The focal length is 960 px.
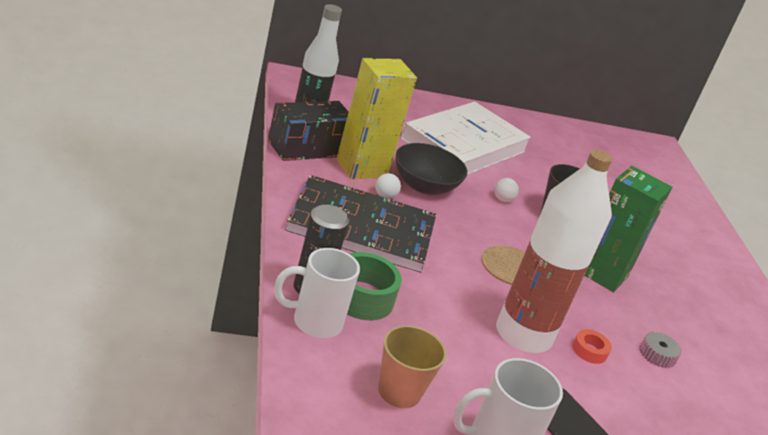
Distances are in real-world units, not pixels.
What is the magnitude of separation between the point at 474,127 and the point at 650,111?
47.2 cm

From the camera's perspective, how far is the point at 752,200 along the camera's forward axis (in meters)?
3.661

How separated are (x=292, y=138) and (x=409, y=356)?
0.519 meters

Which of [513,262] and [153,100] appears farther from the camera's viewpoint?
[153,100]

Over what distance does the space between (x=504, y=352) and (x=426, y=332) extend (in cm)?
18.3

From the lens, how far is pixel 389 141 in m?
1.640

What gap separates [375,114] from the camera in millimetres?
1590

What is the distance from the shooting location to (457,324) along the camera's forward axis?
55.12 inches

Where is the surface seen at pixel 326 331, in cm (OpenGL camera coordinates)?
(-7.8, -15.3, -129.8)

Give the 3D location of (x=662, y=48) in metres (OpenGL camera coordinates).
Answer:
(0.580, 0.352, -2.005)

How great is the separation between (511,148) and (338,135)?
36.8cm

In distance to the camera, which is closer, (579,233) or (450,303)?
(579,233)

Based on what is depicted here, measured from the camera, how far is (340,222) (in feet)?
4.264

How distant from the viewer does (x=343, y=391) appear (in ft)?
4.040

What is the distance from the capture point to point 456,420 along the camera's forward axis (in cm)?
117.0

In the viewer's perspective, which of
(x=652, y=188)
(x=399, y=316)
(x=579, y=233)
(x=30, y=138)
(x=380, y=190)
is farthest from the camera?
(x=30, y=138)

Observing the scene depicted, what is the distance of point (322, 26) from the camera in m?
1.658

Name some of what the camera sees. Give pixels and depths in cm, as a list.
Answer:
- mug (506, 410): 113.8 cm
- box (376, 118): 159.6 cm
